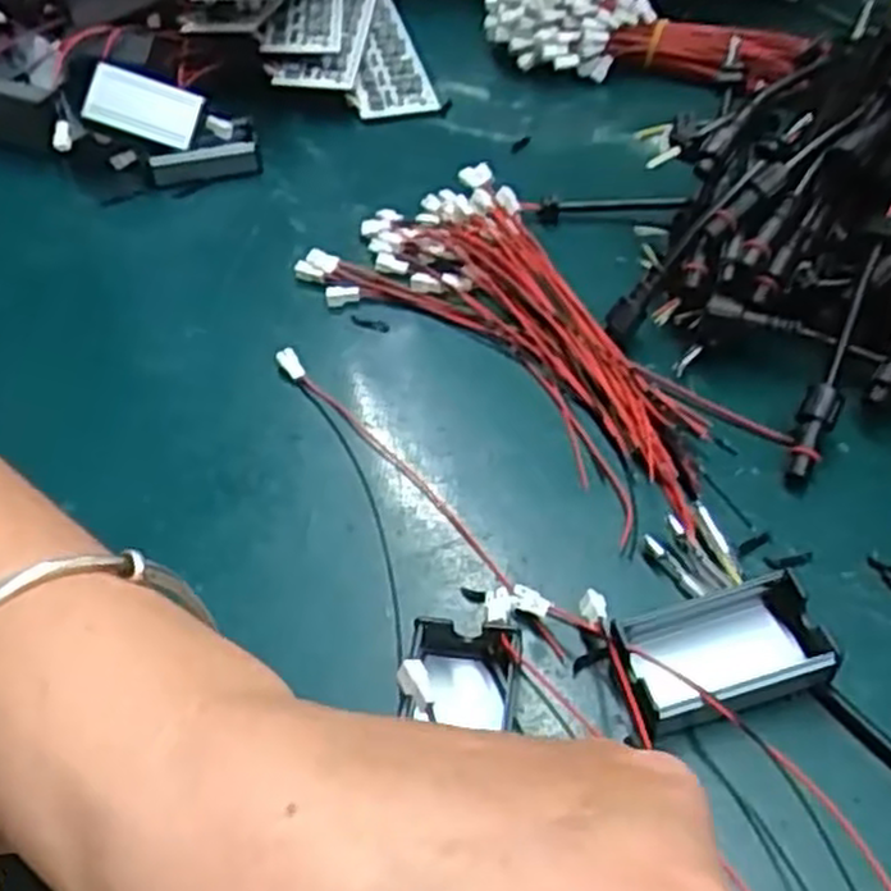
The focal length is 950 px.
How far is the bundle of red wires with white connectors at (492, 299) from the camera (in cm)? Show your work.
Edges: (361, 223), (695, 494)
Real size ≈ 15.9 cm
Apparent size = √((695 − 361)² + (494 − 223)²) = 430 px
Distance = focal length × real size / apparent size = 950 × 15.9 / 430 = 35.1 cm
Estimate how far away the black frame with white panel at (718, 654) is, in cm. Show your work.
Edges: (637, 700), (829, 637)
Real size ≈ 5.3 cm
Apparent size = √((829 − 637)² + (700 − 637)²) = 202 px
Distance = focal length × real size / apparent size = 950 × 5.3 / 202 = 24.9 cm
